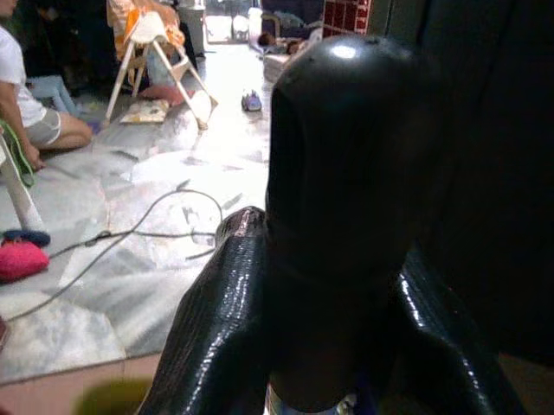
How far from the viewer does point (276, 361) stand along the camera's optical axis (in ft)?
0.231

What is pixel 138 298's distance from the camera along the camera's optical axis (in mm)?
1104

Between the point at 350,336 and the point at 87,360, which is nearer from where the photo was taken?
the point at 350,336

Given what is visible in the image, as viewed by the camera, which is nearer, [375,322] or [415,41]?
[375,322]

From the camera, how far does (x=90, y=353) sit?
950 mm

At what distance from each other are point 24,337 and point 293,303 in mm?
1220

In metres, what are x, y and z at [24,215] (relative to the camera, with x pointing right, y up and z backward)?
(-0.928, -0.053, -1.293)

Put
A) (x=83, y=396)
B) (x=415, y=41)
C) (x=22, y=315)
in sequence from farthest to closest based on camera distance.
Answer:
(x=22, y=315) > (x=83, y=396) > (x=415, y=41)

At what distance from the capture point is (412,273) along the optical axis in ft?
0.213

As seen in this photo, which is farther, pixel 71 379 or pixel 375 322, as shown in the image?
pixel 71 379

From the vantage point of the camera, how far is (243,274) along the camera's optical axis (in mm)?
62

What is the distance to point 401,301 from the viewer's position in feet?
0.203

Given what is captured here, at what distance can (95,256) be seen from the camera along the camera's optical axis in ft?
4.134

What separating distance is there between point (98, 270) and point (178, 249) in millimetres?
274

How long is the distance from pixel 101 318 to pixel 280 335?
115.2 cm

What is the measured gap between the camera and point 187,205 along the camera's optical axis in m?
1.537

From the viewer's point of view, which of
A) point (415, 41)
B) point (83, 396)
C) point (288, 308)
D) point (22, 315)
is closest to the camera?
point (288, 308)

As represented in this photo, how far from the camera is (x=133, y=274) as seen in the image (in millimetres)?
1191

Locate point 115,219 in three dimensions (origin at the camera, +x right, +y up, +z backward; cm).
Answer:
(-66.4, -7.3, -144.7)

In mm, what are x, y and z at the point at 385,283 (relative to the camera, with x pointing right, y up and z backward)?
(18, -14, -59)

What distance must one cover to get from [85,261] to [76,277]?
0.248 ft

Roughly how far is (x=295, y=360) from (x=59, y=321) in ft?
3.949

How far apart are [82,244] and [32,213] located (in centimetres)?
22.5
